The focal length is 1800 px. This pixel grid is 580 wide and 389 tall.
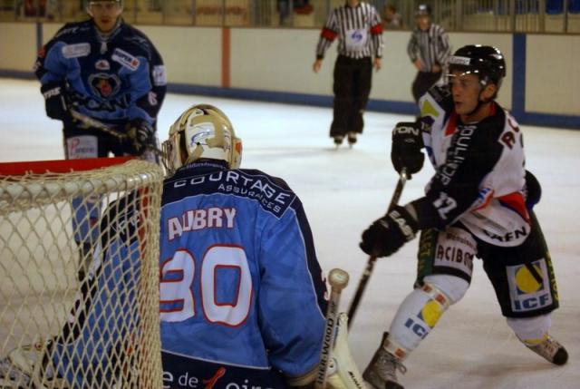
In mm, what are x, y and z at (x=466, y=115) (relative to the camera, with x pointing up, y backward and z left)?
(243, -5553, -543)

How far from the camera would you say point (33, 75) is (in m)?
30.1

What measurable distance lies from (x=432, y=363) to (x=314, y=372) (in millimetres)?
2744

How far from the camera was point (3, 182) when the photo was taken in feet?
8.13

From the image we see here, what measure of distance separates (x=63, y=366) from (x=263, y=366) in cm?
60

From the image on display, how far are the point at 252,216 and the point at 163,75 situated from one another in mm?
4914

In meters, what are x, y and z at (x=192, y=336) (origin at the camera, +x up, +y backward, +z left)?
(-0.28, -3.58, 0.19)

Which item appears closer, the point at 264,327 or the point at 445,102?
the point at 264,327

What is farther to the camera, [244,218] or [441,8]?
[441,8]

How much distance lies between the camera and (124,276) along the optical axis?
3.19m

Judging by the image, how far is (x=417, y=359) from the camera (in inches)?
249

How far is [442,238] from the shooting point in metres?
5.61

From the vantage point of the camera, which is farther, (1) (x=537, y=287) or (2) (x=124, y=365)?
(1) (x=537, y=287)

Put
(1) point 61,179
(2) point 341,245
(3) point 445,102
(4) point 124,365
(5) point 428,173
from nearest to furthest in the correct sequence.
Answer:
(1) point 61,179 < (4) point 124,365 < (3) point 445,102 < (2) point 341,245 < (5) point 428,173

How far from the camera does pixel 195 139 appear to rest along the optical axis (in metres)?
3.94

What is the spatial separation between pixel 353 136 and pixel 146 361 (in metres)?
13.0

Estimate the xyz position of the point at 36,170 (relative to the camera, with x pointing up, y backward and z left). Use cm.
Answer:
(4, -279, 39)

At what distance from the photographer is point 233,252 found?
354cm

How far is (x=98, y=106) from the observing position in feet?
27.1

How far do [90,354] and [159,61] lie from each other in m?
5.26

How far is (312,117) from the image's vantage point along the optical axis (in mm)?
20656

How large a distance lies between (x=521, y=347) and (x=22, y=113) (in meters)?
14.6

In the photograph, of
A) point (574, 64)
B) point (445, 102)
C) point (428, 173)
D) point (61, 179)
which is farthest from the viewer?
point (574, 64)
